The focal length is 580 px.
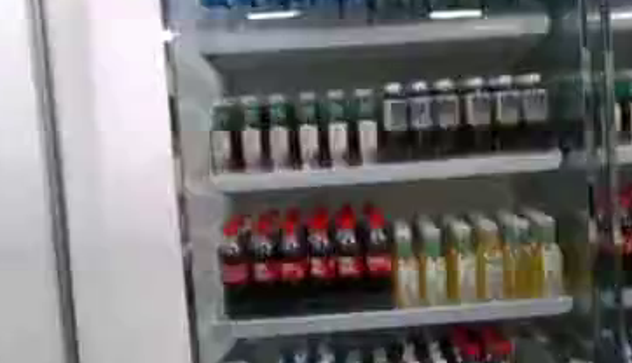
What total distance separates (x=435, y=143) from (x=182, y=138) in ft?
2.03

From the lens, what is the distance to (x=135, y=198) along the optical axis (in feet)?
6.80

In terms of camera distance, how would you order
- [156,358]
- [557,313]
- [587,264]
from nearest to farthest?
1. [587,264]
2. [557,313]
3. [156,358]

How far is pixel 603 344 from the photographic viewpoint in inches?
50.31

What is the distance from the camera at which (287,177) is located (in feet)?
4.70

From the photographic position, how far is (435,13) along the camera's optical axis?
148.0 centimetres

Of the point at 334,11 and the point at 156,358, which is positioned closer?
the point at 334,11

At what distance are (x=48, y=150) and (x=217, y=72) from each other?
30.36 inches

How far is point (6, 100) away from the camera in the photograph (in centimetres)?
211.8

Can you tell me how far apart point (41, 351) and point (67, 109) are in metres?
0.86

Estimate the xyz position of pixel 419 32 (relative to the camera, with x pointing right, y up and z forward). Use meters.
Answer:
(0.261, 0.370, 1.433)

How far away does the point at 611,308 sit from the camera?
1251 mm

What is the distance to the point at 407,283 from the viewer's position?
1413 mm

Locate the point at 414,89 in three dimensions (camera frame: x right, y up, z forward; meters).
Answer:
(0.253, 0.232, 1.460)

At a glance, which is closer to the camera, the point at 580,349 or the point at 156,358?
the point at 580,349

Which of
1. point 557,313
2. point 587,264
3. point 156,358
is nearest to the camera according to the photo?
point 587,264

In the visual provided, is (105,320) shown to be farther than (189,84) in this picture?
Yes

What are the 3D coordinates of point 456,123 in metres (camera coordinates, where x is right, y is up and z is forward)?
(0.357, 0.147, 1.442)

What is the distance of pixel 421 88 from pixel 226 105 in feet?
1.63

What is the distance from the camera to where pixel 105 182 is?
2082mm

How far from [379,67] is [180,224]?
2.455ft

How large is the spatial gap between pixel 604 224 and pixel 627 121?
0.32m

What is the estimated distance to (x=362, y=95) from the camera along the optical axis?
1465mm
